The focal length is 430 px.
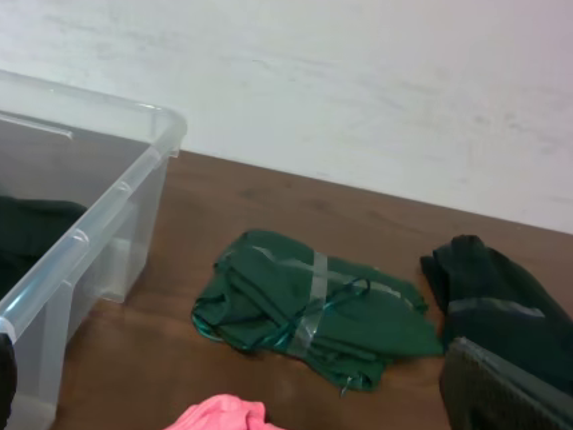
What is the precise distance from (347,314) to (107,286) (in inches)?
7.16

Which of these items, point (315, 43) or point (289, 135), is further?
point (289, 135)

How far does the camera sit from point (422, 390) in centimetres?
34.3

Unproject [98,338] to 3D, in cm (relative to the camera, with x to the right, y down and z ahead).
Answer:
(-13.5, 8.9, 29.5)

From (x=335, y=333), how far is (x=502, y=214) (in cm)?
45.5

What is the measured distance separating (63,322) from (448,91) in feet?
1.749

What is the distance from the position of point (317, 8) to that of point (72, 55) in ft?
1.055

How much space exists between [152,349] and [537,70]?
553mm

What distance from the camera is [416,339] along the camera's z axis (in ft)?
1.053

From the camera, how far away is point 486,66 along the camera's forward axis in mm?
566

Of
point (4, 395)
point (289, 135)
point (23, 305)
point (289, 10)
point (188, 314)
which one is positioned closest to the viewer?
point (4, 395)

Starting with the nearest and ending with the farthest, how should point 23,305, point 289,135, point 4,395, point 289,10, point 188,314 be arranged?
point 4,395 < point 23,305 < point 188,314 < point 289,10 < point 289,135

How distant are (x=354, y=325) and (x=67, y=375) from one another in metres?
0.199

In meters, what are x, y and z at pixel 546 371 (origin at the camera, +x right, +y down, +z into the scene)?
(0.190, 0.116, 0.347)

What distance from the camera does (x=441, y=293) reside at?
44.4cm

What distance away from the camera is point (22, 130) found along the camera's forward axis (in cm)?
33.7

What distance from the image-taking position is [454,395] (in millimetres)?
96

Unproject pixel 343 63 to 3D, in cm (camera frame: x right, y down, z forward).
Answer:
(7.0, -19.1, 55.9)

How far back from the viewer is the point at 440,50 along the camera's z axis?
555 mm

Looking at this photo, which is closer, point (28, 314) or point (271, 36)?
point (28, 314)

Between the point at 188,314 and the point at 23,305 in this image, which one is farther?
the point at 188,314

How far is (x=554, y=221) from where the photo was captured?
26.57 inches

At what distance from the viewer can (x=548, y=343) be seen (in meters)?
0.370
